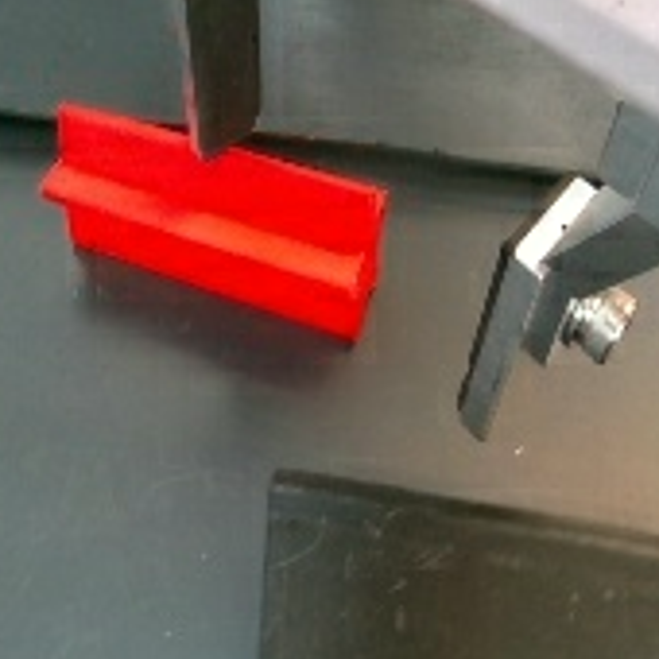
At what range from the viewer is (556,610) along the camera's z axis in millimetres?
108

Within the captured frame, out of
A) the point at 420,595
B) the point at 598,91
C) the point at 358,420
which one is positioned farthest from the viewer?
the point at 598,91

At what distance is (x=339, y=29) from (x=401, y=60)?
23 millimetres

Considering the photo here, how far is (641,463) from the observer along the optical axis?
0.524 feet

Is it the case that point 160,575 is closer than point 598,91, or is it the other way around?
point 160,575

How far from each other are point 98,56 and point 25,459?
120mm

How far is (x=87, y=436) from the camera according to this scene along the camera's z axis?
0.524 feet

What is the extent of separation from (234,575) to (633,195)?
3.98 inches

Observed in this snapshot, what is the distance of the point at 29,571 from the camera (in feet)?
0.455

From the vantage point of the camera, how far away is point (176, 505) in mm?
150

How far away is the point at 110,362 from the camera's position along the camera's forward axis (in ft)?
0.569

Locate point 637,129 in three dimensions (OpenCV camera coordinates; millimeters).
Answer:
(46, -22, 94)

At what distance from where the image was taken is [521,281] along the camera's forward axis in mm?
109

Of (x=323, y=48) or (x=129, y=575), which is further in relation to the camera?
(x=323, y=48)

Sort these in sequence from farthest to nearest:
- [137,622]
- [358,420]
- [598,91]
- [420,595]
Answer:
[598,91], [358,420], [137,622], [420,595]

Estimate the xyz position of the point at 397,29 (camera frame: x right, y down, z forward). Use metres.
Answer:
(0.023, -0.076, 0.211)

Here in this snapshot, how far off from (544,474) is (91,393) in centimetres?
12.4

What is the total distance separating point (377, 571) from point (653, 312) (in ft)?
0.412

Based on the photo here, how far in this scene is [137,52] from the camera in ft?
0.718

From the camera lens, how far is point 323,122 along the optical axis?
0.214 meters

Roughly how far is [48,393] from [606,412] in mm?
155

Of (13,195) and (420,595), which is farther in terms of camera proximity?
(13,195)

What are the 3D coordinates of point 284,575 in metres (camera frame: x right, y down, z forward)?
(-0.008, 0.034, 0.111)
